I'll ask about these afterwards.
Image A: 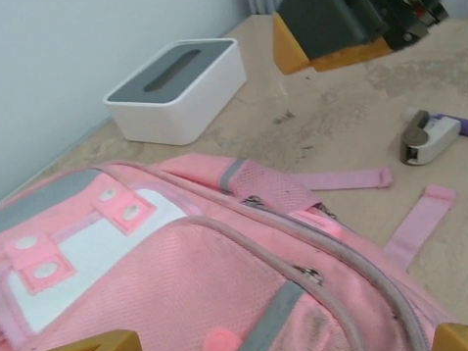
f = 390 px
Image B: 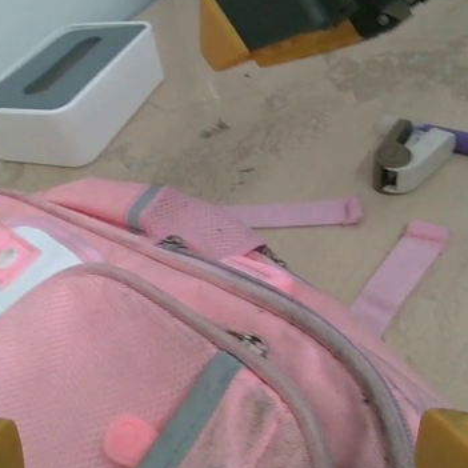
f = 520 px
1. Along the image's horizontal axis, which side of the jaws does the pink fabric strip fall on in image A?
right
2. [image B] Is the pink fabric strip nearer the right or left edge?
right
